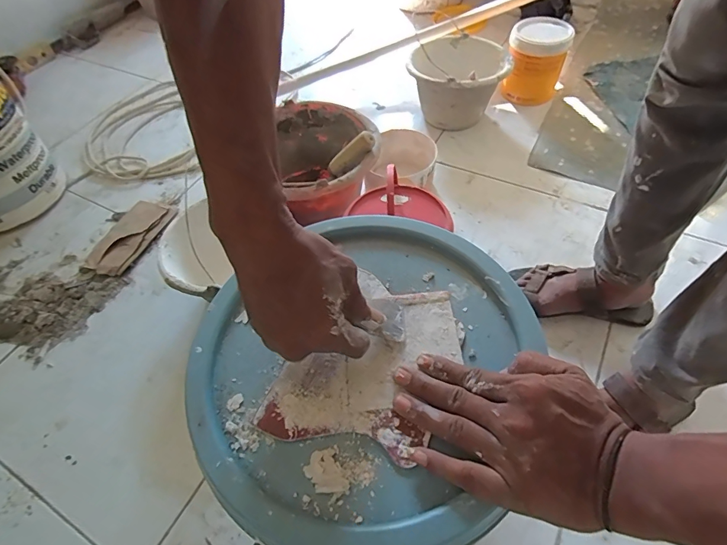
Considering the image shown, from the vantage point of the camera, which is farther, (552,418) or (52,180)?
(52,180)

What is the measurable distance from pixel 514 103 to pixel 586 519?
3.805ft

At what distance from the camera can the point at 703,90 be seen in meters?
0.444

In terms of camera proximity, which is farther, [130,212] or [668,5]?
[668,5]

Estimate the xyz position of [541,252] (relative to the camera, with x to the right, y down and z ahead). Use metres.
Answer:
(0.375, -0.042, 0.865)

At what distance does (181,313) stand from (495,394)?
0.714 m

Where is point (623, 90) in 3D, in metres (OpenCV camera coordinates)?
(0.758, -0.530, 1.196)

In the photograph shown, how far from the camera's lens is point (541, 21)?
3.627 ft

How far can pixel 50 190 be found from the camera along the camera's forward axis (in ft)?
3.469

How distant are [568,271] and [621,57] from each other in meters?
0.959

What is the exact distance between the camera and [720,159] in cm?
50.2

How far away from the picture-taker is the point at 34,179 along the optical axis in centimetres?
100.9

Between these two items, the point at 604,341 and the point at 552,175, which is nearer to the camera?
the point at 604,341

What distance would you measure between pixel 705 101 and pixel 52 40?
205.9 cm

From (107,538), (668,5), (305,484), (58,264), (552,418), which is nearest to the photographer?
(552,418)

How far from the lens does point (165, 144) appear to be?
1.183 meters

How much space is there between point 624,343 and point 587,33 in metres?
1.228

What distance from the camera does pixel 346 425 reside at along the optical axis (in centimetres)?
32.6

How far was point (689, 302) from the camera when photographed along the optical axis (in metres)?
0.557

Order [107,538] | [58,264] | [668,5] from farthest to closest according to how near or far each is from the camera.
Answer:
[668,5]
[58,264]
[107,538]

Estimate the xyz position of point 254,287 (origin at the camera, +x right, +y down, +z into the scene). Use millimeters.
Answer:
(-77, 11, 293)

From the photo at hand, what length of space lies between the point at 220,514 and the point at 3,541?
1.124 ft

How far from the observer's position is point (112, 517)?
2.110ft
